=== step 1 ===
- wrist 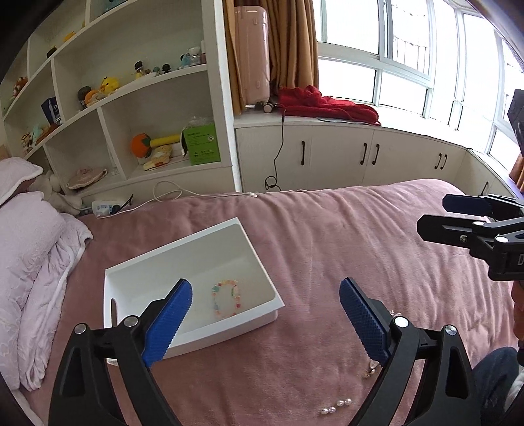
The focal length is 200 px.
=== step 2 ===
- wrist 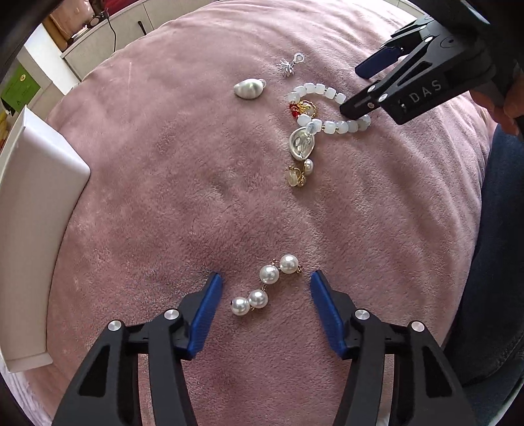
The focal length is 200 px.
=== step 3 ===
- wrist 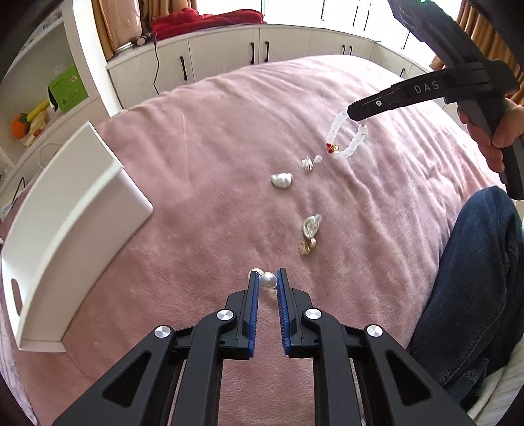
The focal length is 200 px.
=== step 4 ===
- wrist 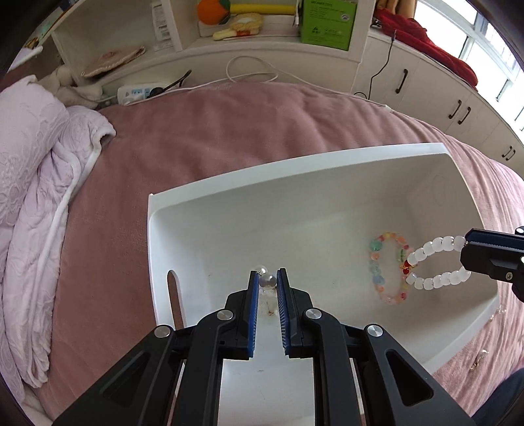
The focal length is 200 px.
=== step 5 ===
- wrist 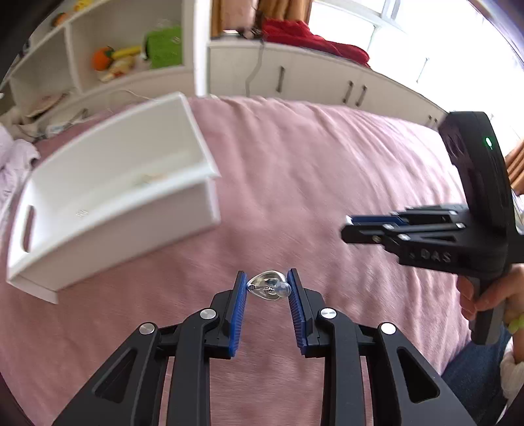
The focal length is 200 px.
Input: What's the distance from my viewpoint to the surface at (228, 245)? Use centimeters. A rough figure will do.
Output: 22cm.
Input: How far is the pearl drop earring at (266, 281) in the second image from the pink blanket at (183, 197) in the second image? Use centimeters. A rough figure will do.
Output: 8cm.
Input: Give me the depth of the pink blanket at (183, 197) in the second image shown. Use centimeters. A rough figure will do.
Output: 13cm.
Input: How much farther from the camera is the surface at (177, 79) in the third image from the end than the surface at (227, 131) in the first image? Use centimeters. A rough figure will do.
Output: 15cm.
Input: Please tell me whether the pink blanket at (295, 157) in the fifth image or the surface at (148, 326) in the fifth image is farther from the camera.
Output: The pink blanket at (295, 157) in the fifth image.
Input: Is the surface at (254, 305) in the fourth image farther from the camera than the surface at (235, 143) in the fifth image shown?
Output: Nope.
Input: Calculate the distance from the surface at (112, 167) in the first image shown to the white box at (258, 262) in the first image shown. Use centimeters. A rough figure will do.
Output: 75cm.
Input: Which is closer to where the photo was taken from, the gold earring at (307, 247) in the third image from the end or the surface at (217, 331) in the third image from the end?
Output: The surface at (217, 331) in the third image from the end.
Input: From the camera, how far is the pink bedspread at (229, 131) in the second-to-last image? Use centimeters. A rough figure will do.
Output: 25cm.
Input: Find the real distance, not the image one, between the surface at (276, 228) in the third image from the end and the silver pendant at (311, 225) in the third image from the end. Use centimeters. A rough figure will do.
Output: 4cm.
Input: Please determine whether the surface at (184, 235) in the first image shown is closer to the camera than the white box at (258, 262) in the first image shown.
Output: Nope.
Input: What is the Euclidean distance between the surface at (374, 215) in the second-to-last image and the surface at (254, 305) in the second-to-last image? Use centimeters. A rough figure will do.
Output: 19cm.
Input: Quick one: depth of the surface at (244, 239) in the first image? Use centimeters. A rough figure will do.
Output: 34cm.
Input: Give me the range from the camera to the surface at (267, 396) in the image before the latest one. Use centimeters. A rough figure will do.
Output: 16cm.
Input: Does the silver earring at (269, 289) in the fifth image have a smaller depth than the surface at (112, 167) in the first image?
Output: Yep.
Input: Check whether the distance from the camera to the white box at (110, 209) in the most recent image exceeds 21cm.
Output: Nope.
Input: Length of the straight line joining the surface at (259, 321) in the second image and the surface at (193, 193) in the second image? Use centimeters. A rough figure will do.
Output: 9cm.
